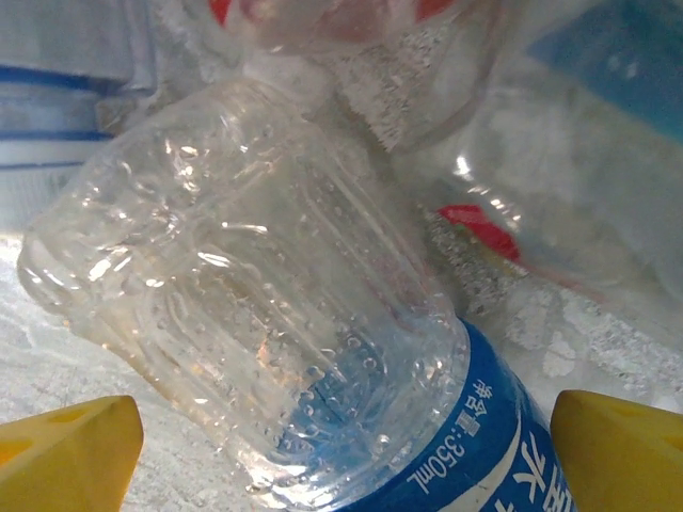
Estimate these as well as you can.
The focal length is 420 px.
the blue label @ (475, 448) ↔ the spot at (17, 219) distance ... 13.3 cm
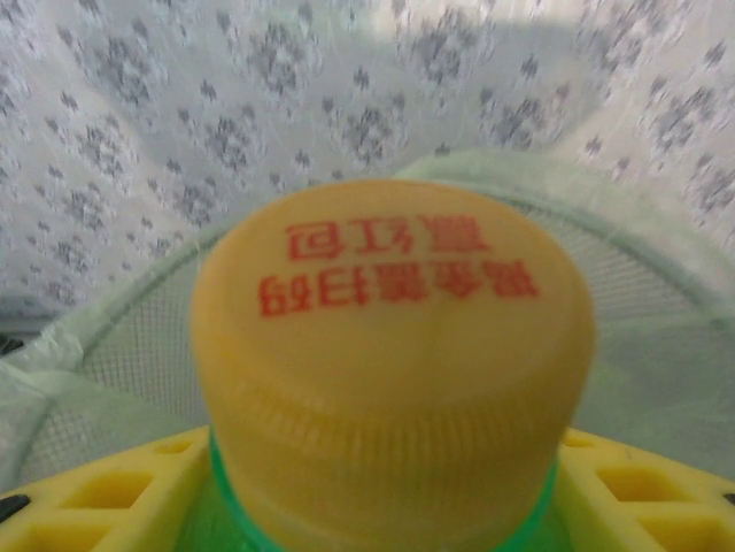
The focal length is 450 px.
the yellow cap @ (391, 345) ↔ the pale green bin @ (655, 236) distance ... 16.9 cm
